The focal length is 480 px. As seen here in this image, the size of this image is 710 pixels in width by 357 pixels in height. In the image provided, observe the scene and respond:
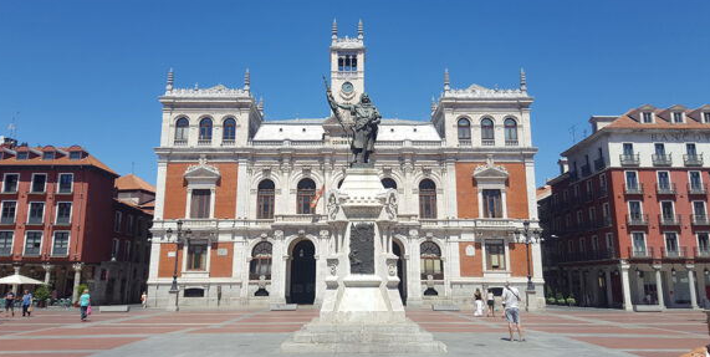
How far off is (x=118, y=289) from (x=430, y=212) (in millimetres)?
30841

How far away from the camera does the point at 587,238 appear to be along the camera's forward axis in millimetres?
44474

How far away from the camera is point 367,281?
13370 mm

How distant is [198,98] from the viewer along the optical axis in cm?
4215

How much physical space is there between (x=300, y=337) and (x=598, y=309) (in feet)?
110

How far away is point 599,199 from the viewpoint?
138ft

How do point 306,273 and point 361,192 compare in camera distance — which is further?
point 306,273

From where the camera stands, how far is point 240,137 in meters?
41.8

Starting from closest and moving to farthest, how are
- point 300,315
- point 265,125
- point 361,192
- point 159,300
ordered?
point 361,192
point 300,315
point 159,300
point 265,125

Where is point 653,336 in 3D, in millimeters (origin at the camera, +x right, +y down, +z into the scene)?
(10738, 5681, 17000)

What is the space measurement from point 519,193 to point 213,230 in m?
25.9

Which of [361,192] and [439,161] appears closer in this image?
[361,192]

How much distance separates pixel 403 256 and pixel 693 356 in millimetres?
34128

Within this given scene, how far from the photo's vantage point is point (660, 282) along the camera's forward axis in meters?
37.8

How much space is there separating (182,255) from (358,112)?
2923 centimetres

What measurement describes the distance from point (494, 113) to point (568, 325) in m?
23.7

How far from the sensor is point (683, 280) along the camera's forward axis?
129ft

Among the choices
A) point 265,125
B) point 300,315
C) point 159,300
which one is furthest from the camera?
point 265,125

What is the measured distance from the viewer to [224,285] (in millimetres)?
38657

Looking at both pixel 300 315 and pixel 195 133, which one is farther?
pixel 195 133

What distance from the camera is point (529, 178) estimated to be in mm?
40547

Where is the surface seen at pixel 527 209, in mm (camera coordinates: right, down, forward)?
(14657, 2635, 40188)

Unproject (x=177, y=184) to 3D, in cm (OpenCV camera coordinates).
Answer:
(-1521, 53, 4074)
